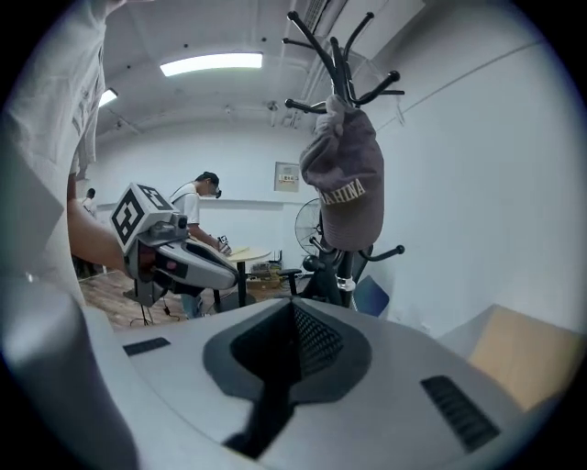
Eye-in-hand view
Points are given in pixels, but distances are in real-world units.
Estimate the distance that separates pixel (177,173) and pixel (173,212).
Just about 2.84 metres.
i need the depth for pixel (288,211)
Somewhere near 2.51 metres.
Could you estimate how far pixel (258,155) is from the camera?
About 2.28 metres.
